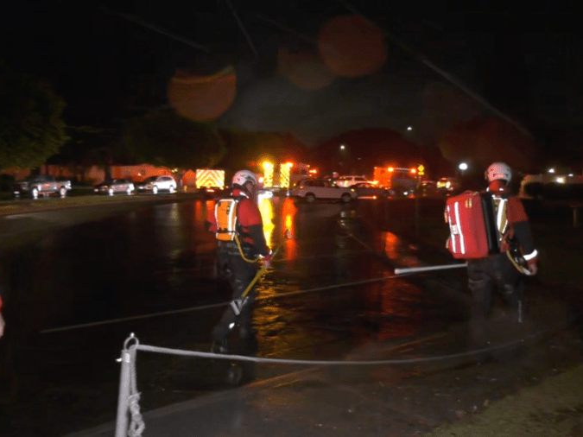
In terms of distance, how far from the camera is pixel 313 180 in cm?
4538

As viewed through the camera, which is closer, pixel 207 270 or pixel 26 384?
pixel 26 384

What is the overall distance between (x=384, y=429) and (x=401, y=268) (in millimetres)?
8987

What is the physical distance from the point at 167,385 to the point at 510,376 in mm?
2994

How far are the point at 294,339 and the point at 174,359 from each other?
1.52 m

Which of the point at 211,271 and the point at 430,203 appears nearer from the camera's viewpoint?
the point at 211,271

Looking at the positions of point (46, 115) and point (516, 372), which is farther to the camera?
point (46, 115)

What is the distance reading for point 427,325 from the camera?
8686 mm

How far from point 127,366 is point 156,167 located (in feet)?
205

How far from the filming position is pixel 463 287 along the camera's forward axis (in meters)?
11.4

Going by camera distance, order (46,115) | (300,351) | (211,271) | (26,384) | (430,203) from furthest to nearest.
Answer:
(430,203)
(46,115)
(211,271)
(300,351)
(26,384)

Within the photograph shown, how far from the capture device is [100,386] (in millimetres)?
6140

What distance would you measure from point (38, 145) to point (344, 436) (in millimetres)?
30421

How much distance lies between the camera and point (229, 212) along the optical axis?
7.24m

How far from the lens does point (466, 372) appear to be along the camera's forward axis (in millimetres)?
6358

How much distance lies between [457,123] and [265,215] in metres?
10.6

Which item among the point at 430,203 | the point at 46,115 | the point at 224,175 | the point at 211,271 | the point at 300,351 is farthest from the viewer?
the point at 224,175

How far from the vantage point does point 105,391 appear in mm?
5998

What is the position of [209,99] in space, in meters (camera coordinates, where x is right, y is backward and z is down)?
(-7.27, -62.37, -10.52)

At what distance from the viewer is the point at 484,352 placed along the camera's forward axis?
6.95m

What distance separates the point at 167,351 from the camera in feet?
16.1

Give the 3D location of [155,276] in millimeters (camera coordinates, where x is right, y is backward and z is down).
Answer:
(-2480, -12767, 1059)

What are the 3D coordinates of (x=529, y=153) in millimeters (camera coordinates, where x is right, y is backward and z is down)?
(10832, -32590, -2976)
